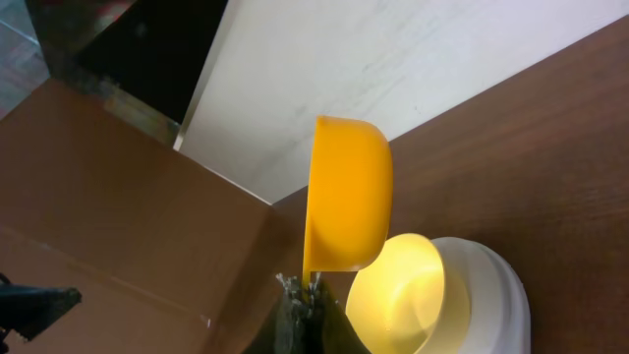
Tell me how far into the scene the cardboard-brown panel near (119, 216) sits, measured from the camera. Measure in centimetres. Roughly is fine. Answer in a sentence. Seen from the camera, the cardboard-brown panel near (119, 216) lies at a depth of 90 cm.
Depth ordering question: the spot at (312, 337) in front of the bowl near (398, 296) relative to the camera? (yes/no) Yes
Compare the spot at (529, 147) with the scoop near (346, 195): which one is closer to the camera? Answer in a sentence. Between the spot at (529, 147) and the scoop near (346, 195), the one more in the foreground is the scoop near (346, 195).
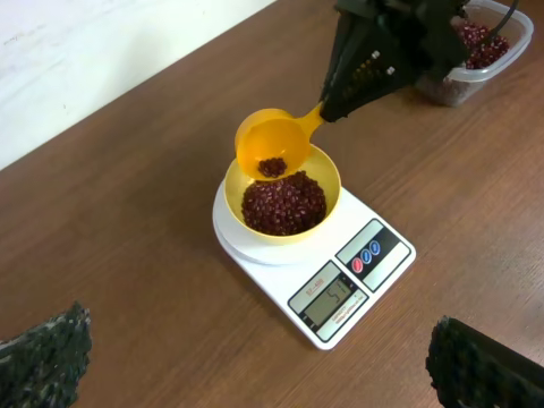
Tell me how far into the scene the scoop near (271, 143) sits, measured from the camera. Measure in centimetres. Roughly is fine. Answer in a sentence. Seen from the camera, the scoop near (271, 143) lies at a depth of 32 cm.
Compare the spot at (227, 67) with the spot at (443, 163): which one is closer to the camera? Answer in a sentence. Between the spot at (227, 67) and the spot at (443, 163), the one more in the foreground is the spot at (443, 163).
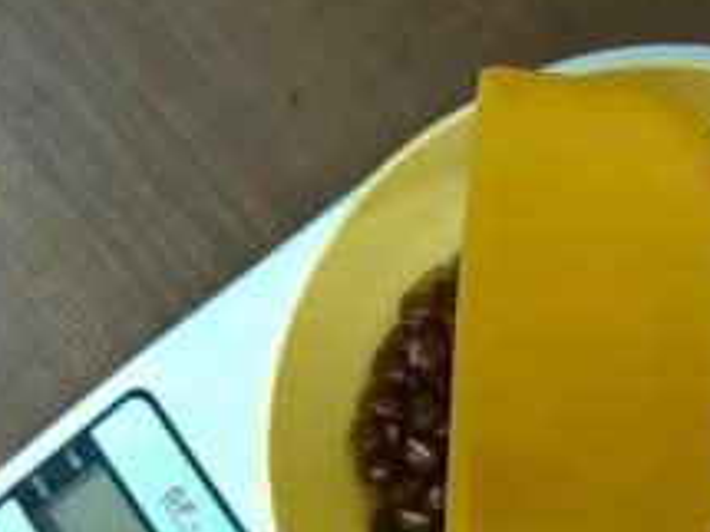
Tell me how far into the scene the yellow-orange scoop near (589, 338) sits, measured from the camera. Measure in centimetres. Roughly is fine. Answer in a sentence. Seen from the camera, the yellow-orange scoop near (589, 338) lies at a depth of 10 cm.
Compare the spot at (572, 223) with the spot at (381, 388): which one is closer to the camera? Answer in a sentence. Between the spot at (572, 223) and the spot at (381, 388), the one more in the foreground is the spot at (572, 223).
